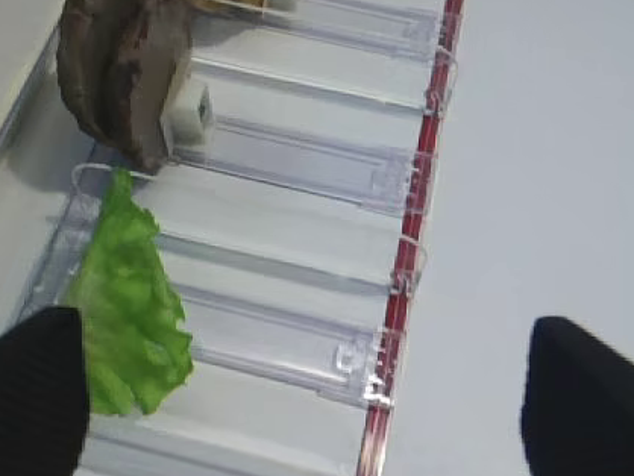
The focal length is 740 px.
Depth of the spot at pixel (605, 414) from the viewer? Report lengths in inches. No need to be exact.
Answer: I'd say 4 inches.
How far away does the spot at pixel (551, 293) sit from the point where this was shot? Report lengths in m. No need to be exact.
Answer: About 0.39 meters.
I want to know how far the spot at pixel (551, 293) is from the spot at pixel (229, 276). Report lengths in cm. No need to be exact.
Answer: Around 17 centimeters.
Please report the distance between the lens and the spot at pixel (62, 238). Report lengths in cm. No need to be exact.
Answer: 39 centimeters, roughly.
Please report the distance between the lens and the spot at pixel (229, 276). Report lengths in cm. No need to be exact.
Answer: Depth: 39 centimeters.
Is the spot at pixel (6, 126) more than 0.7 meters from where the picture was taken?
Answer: No.
